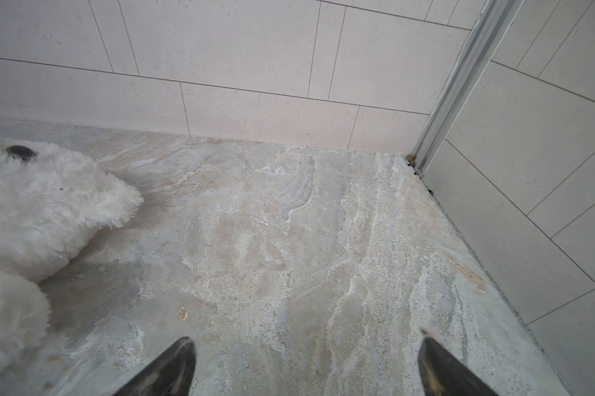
Need to align with the teddy bear located at (39,220): what's my horizontal and vertical correction?
19.9 cm to the left and 0.9 cm up to line up with the teddy bear located at (39,220).

fingertips to the teddy bear located at (39,220), forward component along the tool axis only?
The teddy bear located at (39,220): 9.9 cm.

